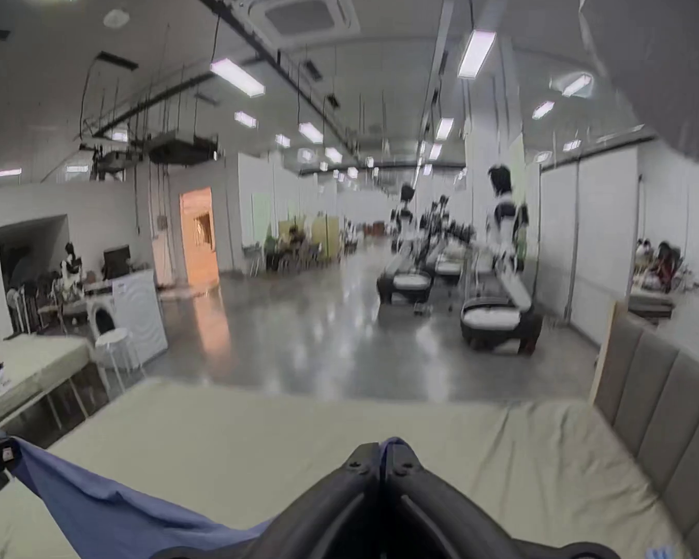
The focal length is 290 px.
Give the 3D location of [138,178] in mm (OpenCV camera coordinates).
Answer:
(-5737, -2947, 6548)

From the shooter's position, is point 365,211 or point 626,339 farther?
point 365,211

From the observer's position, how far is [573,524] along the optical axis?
0.35 meters

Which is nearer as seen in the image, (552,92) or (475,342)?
(475,342)

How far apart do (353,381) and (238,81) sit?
4.53m

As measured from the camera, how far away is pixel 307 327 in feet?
10.96

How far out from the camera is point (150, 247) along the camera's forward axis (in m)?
6.76

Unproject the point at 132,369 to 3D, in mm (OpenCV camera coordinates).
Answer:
(-2129, 767, 2282)

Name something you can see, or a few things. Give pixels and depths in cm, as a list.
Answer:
- pale green sheet (302, 443): 77.7 cm

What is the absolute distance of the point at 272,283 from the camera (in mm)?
6172

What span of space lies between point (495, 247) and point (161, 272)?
8014 mm

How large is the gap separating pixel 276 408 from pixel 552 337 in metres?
2.77

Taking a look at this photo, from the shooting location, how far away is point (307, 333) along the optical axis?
3.18m

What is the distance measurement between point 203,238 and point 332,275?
4229mm

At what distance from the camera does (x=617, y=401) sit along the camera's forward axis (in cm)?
61.2

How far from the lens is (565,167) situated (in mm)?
2703

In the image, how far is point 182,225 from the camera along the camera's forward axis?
740.2 centimetres

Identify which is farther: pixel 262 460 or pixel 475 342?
pixel 475 342
